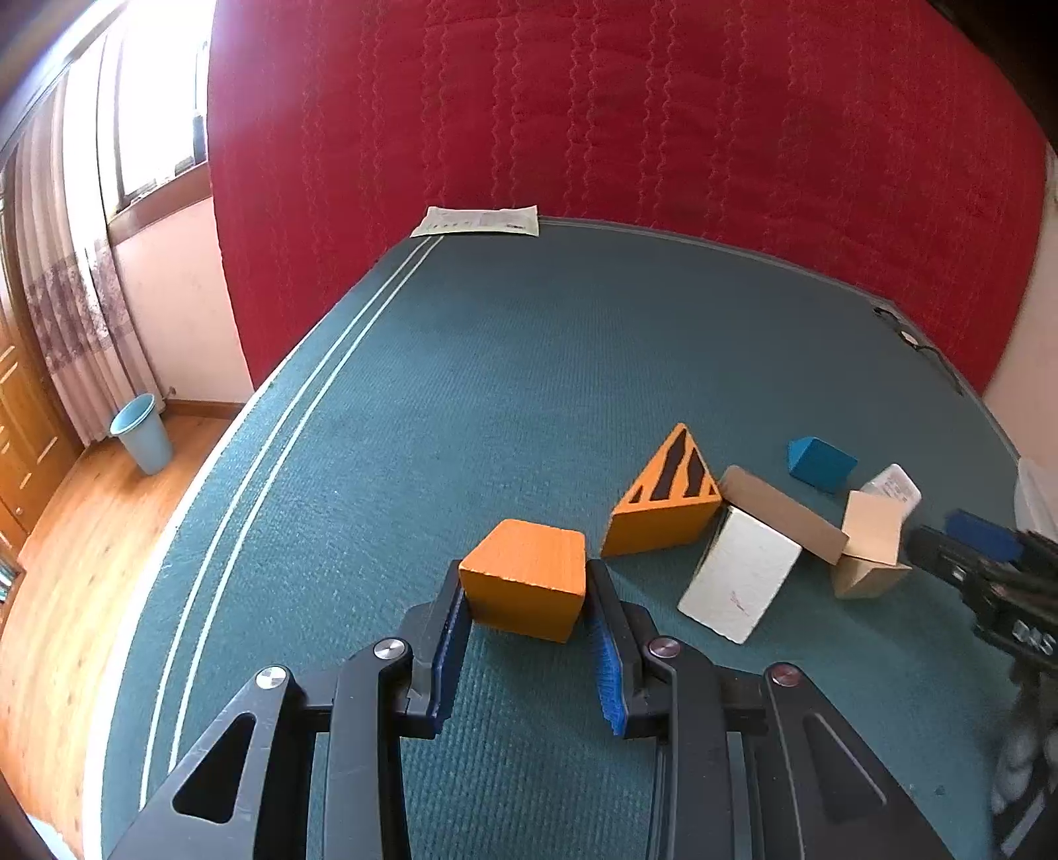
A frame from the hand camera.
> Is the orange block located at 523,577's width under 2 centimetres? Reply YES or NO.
NO
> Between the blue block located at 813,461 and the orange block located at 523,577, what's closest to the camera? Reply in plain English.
Between the blue block located at 813,461 and the orange block located at 523,577, the one that comes first in depth is the orange block.
